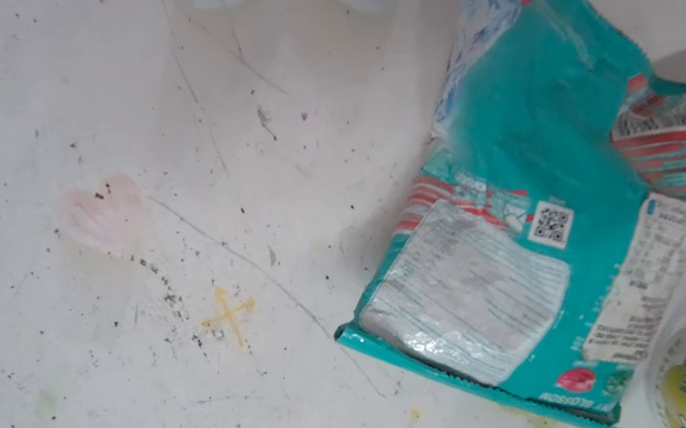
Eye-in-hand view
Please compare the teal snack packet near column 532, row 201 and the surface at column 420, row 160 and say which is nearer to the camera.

teal snack packet near column 532, row 201

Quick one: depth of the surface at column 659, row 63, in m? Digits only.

0.204

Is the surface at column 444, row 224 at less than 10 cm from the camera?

no

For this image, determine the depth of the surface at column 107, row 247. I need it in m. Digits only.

0.212

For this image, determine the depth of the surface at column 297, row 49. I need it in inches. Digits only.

8.2

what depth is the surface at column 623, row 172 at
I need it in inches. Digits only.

6.4

